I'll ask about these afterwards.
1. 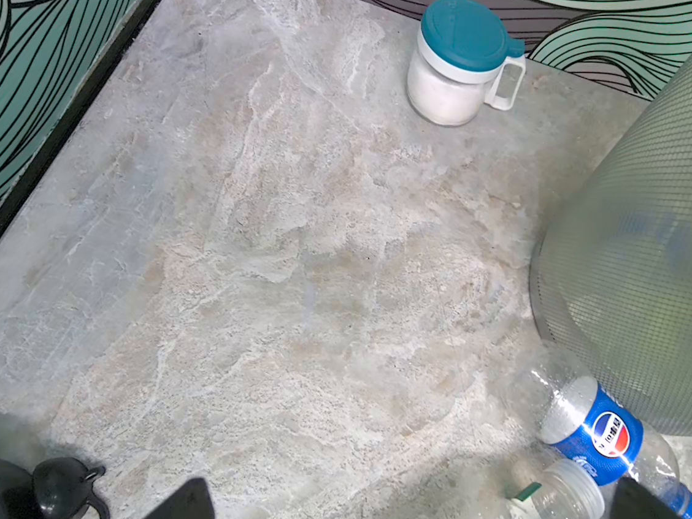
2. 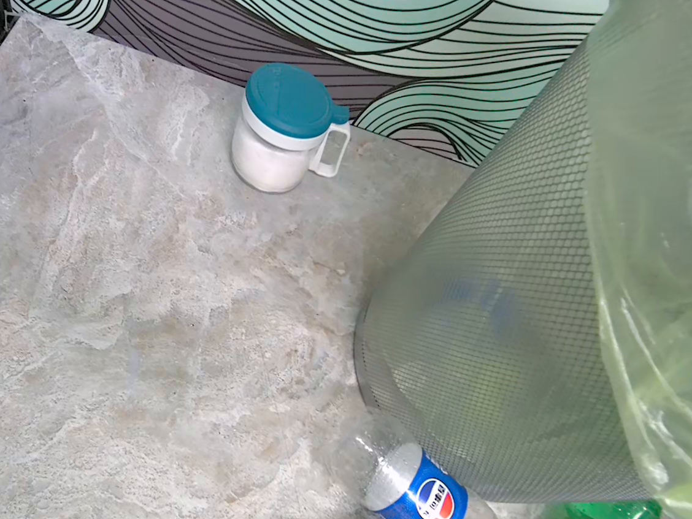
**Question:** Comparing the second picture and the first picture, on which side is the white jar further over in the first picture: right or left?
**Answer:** right

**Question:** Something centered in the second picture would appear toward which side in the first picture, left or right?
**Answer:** right

